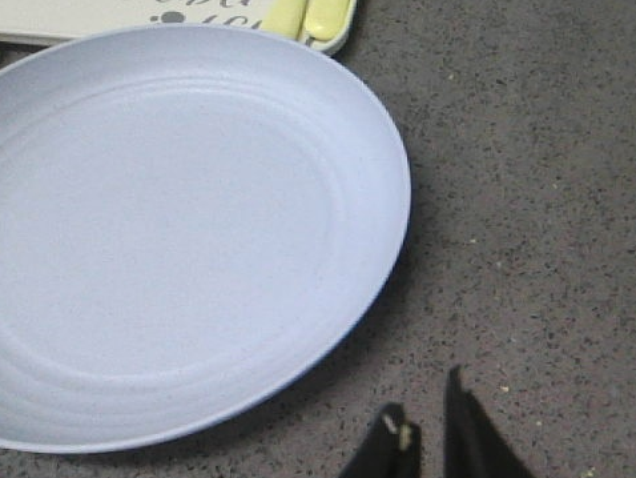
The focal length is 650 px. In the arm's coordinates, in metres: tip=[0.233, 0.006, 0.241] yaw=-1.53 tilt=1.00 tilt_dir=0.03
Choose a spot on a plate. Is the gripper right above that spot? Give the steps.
Plate: pixel (204, 179)
Going straight down, the gripper lands at: (434, 449)
Gap right in the image ~ -0.109 m
Gap up in the image ~ 0.185 m
Image right, in the arm's axes = (cos(yaw), sin(yaw)) = (cos(-1.53), sin(-1.53)) = (0.041, -0.999)
Image up, in the arm's axes = (-sin(yaw), cos(yaw)) = (0.999, 0.041)
Move = gap right * image right + gap up * image up = -0.109 * (0.041, -0.999) + 0.185 * (0.999, 0.041) = (0.180, 0.116) m
Goal = tip + move = (0.233, 0.006) + (0.180, 0.116) = (0.413, 0.122) m
Distance to move = sqrt(0.180**2 + 0.116**2) = 0.214 m
Lined up (within 0.02 m)? 0.214 >= 0.02, so no
